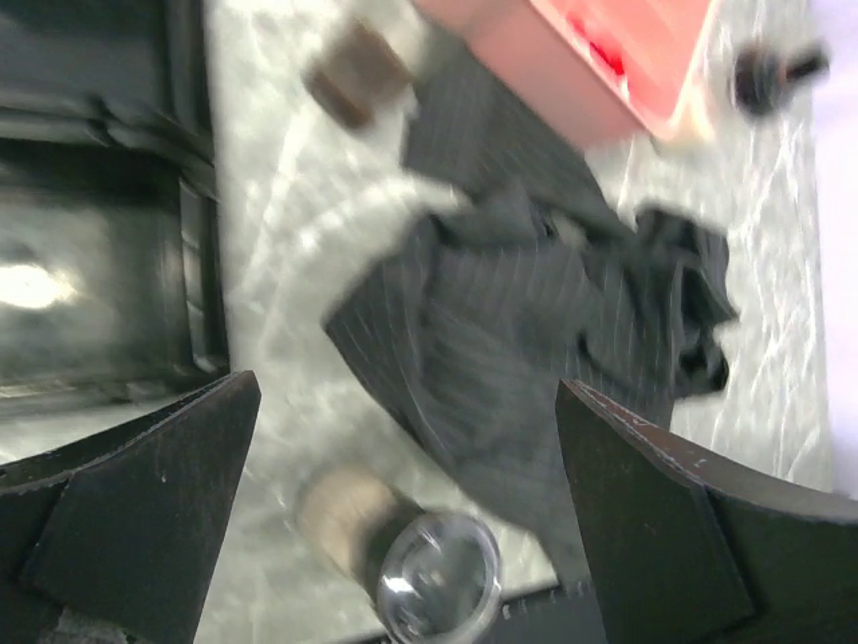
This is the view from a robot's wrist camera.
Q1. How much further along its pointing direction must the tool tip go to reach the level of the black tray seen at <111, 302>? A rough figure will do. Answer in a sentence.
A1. Ignoring sideways offset, the black tray seen at <111, 302> is ahead of the fingertips along the gripper's pointing direction by 0.11 meters.

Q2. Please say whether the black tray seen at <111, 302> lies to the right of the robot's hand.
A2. Nope.

